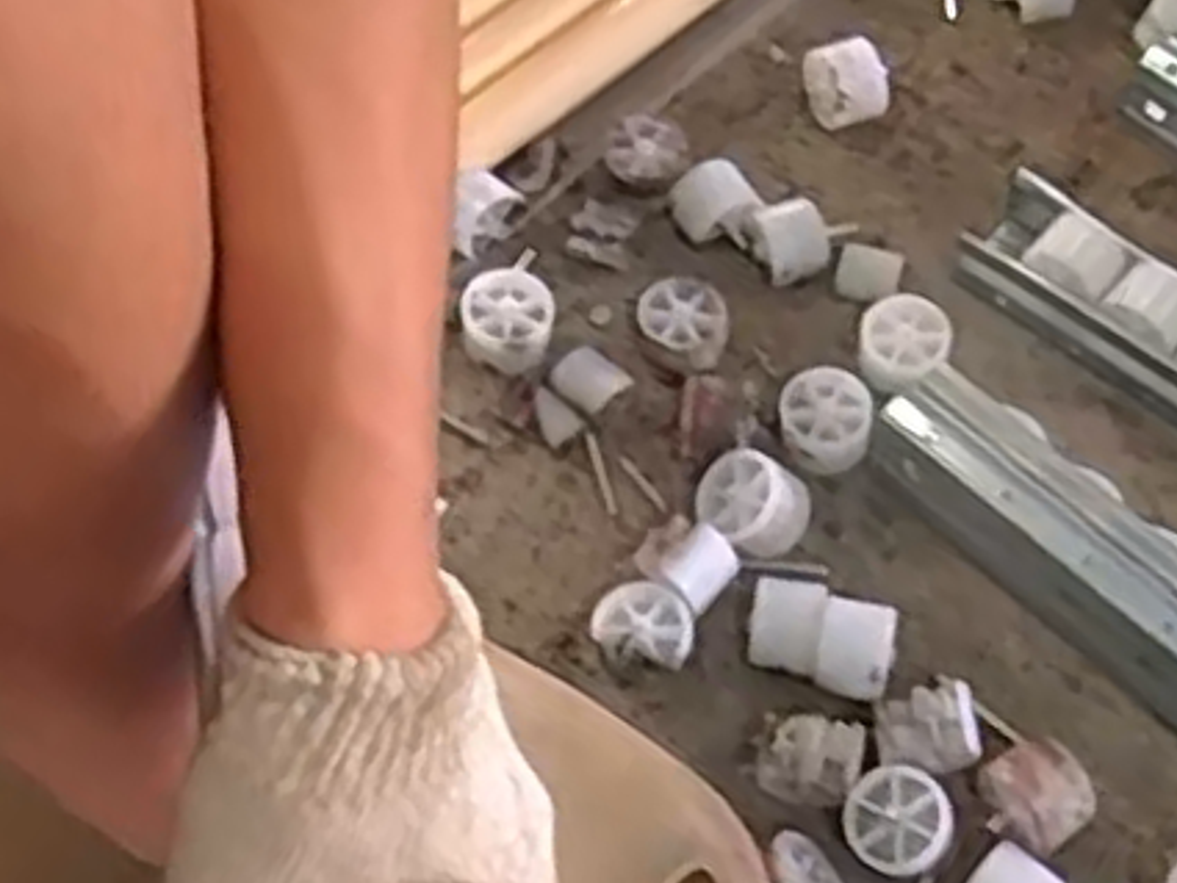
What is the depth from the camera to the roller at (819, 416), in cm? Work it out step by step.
Opposite edges: (826, 365), (826, 479)
Actual size across the line of sight ≈ 4.4 cm
Size in the image = 479 - 365 = 114 px
Focal length ≈ 1630 px
Depth = focal length * actual size / size in the image = 1630 * 4.4 / 114 = 62.9 cm
